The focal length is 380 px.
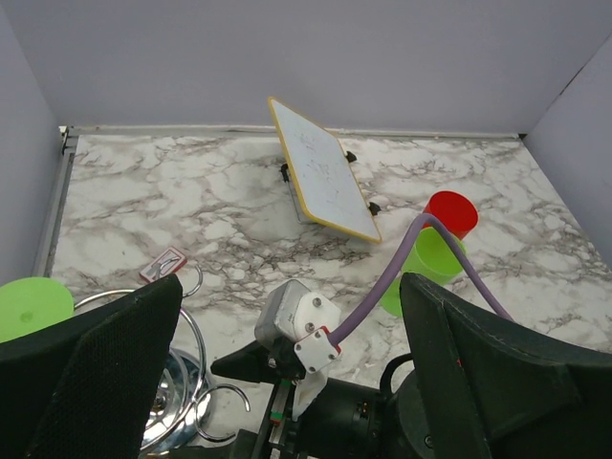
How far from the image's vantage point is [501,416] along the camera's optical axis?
74mm

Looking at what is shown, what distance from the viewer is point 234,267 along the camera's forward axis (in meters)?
0.65

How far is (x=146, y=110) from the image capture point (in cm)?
78.1

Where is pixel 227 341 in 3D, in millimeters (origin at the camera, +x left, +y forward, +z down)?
(128, 579, 166)

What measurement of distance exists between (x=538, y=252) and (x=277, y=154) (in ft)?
2.00

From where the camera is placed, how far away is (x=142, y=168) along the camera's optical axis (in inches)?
28.98

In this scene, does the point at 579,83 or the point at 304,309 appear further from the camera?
the point at 579,83

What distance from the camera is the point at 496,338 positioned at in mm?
80

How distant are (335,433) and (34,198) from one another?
2.154 feet

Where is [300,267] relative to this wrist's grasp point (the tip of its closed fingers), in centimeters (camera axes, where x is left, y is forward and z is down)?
(0.9, 53.1, 4.1)

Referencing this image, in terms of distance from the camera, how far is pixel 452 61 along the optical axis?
0.82m

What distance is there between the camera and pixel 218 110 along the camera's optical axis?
32.04 inches

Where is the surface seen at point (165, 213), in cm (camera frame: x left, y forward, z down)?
(26.4, 68.7, -3.8)

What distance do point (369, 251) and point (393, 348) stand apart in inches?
7.42

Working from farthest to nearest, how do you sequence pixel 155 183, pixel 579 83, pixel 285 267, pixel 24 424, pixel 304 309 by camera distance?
pixel 579 83 → pixel 155 183 → pixel 285 267 → pixel 304 309 → pixel 24 424

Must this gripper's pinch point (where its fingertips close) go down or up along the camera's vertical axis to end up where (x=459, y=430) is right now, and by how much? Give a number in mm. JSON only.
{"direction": "down", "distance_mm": 31}

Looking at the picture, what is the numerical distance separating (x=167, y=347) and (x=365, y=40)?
2.500ft

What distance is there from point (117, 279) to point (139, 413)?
556mm

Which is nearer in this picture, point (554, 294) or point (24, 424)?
point (24, 424)

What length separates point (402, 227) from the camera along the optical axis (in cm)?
77.7

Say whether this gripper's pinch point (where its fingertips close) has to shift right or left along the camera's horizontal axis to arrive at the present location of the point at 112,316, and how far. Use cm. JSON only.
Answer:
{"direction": "left", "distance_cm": 4.4}

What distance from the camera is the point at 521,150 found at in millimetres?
1014

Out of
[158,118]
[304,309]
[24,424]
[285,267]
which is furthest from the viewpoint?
[158,118]

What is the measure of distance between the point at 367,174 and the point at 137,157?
48.7 cm

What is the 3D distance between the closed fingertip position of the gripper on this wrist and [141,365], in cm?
6.1

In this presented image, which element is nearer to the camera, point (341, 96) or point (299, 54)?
point (299, 54)

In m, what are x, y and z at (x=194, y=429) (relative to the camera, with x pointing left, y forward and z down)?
(0.153, 0.495, 0.260)
